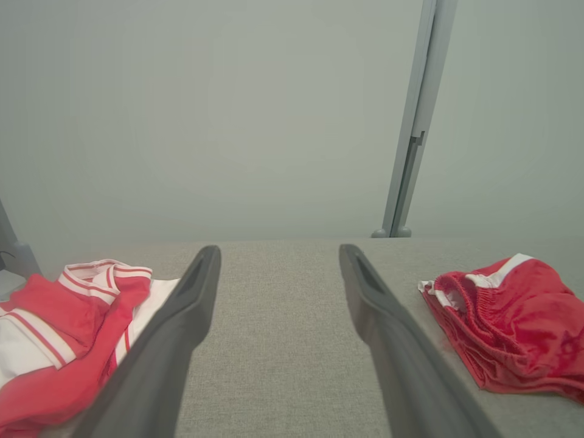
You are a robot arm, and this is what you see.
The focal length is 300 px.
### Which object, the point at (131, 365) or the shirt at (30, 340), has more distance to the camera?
The shirt at (30, 340)

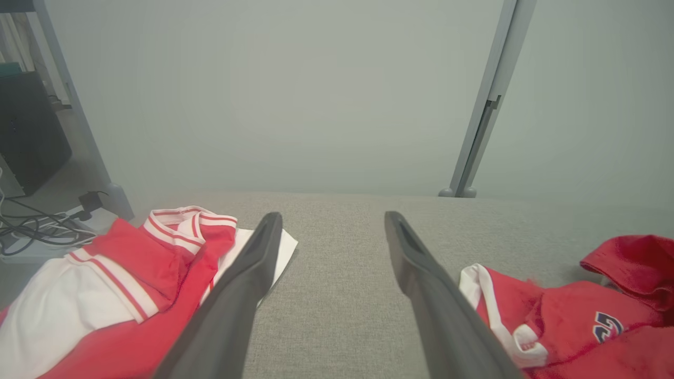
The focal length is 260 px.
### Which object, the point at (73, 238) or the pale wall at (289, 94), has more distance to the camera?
The point at (73, 238)

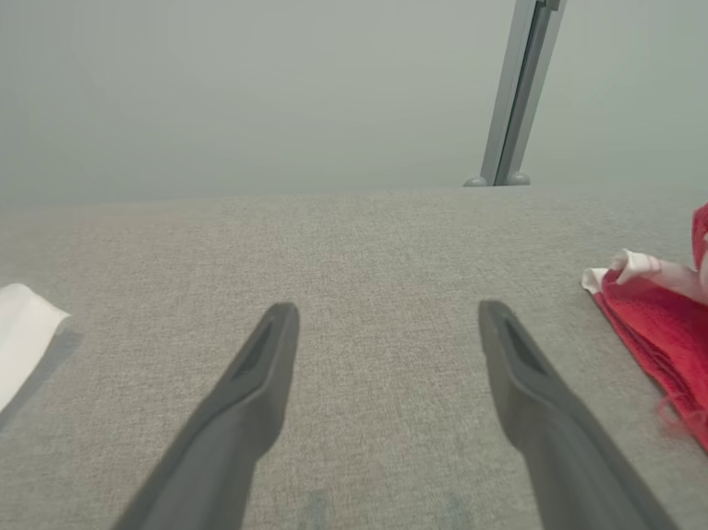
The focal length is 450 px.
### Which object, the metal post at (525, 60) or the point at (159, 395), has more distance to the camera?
The metal post at (525, 60)

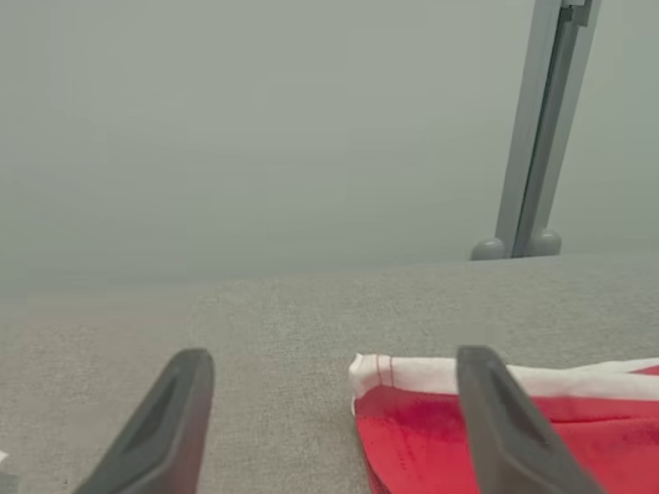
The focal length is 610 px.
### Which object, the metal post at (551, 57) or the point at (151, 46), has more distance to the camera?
The metal post at (551, 57)

